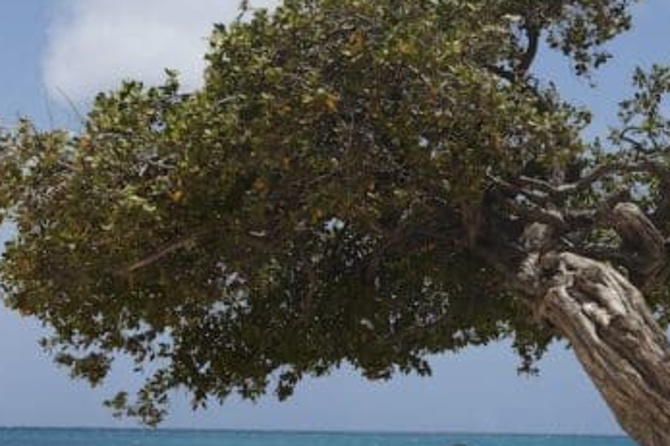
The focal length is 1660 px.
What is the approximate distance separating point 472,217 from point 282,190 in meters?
2.17

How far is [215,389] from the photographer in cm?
1743

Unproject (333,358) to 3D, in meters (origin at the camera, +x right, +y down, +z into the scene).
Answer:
(-0.02, 1.46, 17.91)

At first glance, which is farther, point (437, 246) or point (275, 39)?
point (437, 246)

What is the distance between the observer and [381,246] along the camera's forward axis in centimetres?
1693

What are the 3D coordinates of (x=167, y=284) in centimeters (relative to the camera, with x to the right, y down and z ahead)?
(-158, 58, 1566)

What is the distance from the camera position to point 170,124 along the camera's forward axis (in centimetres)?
1489

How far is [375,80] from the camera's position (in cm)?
1460

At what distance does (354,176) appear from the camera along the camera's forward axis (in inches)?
587

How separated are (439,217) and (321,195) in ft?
7.12

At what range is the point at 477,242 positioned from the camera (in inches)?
657

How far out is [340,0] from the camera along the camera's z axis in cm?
1459

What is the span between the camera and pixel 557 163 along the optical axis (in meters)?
15.6

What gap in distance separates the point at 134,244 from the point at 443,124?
295cm

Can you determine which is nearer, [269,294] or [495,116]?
[495,116]

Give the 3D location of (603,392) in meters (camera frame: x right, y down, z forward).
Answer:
(2.51, 1.59, 15.47)

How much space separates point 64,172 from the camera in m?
14.9

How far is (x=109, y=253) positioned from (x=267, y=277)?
89.4 inches

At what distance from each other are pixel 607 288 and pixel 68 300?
5069 millimetres

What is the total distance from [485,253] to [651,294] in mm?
2756

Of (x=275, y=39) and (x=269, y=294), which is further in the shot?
(x=269, y=294)
